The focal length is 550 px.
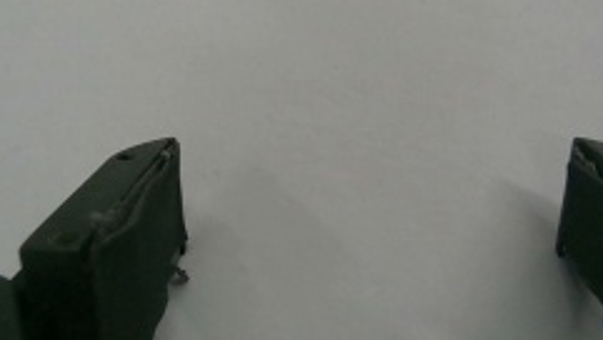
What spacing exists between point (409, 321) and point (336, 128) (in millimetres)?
44

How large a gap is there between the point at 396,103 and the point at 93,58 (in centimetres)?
7.3

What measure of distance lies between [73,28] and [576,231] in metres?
0.121

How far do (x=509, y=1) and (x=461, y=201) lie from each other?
0.058m

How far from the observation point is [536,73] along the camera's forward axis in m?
0.126

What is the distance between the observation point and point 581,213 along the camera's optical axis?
84mm

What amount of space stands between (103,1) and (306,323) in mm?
95

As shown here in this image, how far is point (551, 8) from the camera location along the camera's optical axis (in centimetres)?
13.5

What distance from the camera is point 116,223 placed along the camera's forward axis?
70 mm

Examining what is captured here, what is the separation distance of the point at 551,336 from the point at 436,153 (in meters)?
0.043

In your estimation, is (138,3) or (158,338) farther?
(138,3)

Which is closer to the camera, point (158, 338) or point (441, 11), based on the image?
point (158, 338)

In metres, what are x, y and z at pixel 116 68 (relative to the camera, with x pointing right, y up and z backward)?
(-0.044, 0.024, -0.130)

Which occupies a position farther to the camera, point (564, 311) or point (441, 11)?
point (441, 11)

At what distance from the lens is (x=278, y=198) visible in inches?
4.52

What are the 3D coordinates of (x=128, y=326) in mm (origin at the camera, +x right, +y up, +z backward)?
(-22, -20, -72)

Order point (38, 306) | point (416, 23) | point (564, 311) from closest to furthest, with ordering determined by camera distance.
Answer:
point (38, 306) < point (564, 311) < point (416, 23)

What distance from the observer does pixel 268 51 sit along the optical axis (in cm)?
13.1

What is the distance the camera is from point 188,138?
0.121 meters

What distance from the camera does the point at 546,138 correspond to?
120 millimetres

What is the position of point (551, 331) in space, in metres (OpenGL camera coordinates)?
(0.048, -0.031, -0.102)

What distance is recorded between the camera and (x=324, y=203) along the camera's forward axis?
11.4 cm

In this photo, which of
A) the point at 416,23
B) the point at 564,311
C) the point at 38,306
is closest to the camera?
the point at 38,306
